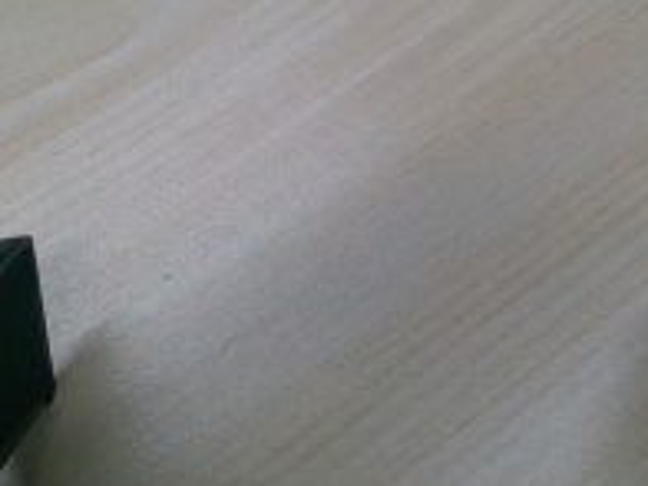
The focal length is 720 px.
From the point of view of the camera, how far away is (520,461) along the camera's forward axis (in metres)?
0.09

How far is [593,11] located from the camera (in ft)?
0.41

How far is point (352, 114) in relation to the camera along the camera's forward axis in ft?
0.38

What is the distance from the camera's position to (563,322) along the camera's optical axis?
100 millimetres

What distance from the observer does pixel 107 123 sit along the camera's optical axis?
115 mm

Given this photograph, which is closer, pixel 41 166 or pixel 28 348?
pixel 28 348

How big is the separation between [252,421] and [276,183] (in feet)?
0.12

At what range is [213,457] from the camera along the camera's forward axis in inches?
3.66

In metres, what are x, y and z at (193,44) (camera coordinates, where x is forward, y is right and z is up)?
(0.122, -0.022, 0.034)

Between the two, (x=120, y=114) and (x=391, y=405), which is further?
(x=120, y=114)

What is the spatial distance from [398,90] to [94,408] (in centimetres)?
6.7

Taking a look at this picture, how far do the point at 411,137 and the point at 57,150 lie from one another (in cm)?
5.6

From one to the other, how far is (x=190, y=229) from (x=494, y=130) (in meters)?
0.05

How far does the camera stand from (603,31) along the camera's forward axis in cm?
12.1

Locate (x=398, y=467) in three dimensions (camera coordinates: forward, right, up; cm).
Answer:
(9.2, 1.0, -2.9)

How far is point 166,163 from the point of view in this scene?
4.40 inches

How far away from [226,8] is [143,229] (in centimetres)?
4.4

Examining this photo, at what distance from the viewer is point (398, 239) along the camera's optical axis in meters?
0.10

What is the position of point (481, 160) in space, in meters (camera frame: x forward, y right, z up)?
(0.111, 0.024, 0.013)
